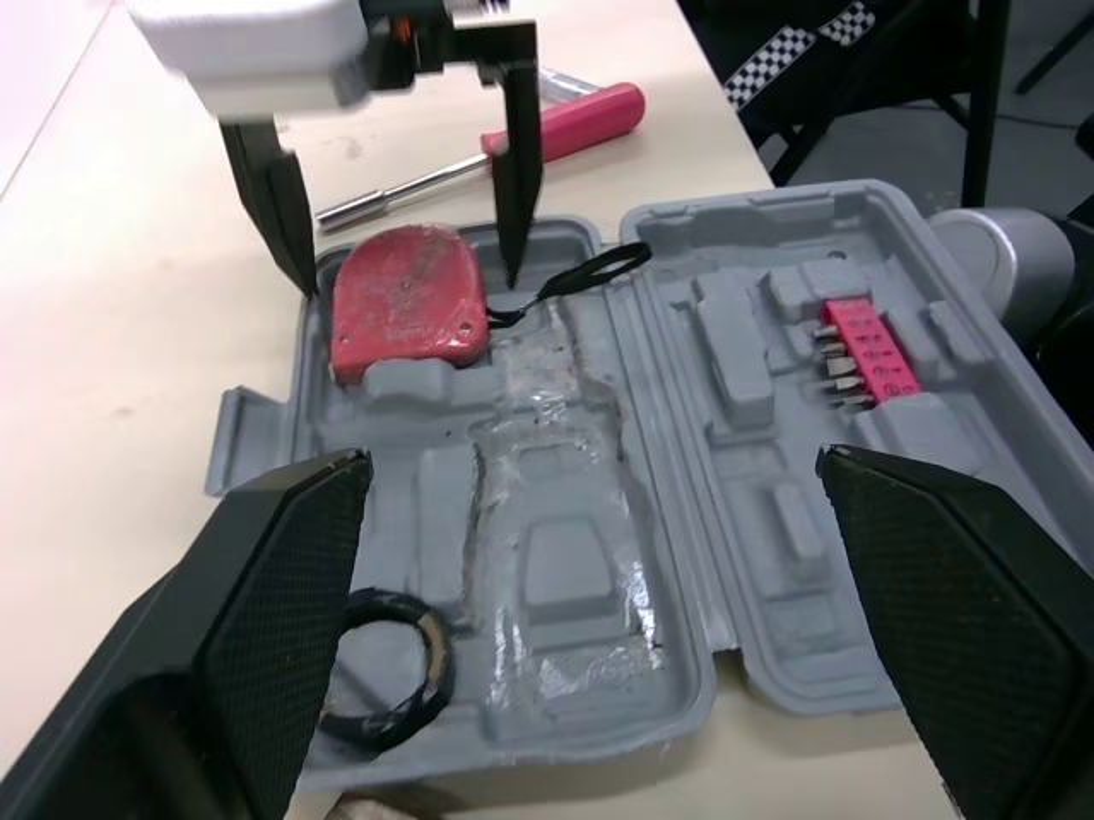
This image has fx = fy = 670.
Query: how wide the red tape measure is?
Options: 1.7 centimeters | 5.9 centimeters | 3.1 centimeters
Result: 5.9 centimeters
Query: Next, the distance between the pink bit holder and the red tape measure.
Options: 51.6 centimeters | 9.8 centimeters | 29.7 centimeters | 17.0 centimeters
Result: 17.0 centimeters
